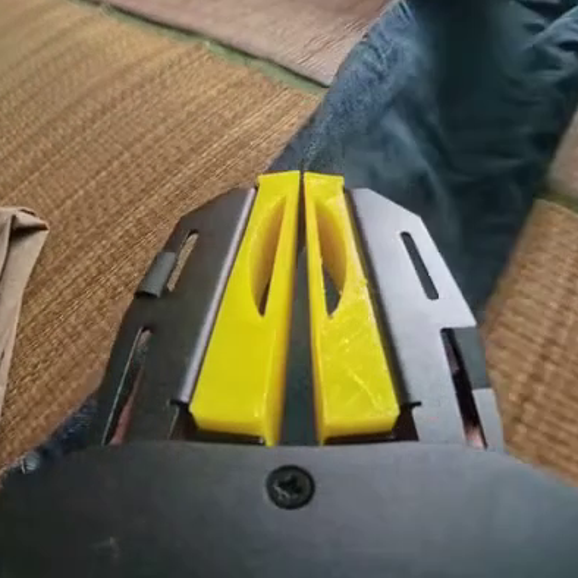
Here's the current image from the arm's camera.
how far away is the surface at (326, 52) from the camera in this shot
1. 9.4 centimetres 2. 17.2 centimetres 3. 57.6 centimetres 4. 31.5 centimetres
3
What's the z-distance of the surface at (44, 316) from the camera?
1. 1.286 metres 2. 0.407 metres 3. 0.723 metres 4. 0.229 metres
2
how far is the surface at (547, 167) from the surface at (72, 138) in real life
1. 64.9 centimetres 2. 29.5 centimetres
1
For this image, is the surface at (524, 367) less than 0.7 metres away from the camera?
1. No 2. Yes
2
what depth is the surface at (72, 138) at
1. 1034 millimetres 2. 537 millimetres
2
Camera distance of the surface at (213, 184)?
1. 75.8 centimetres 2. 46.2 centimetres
2
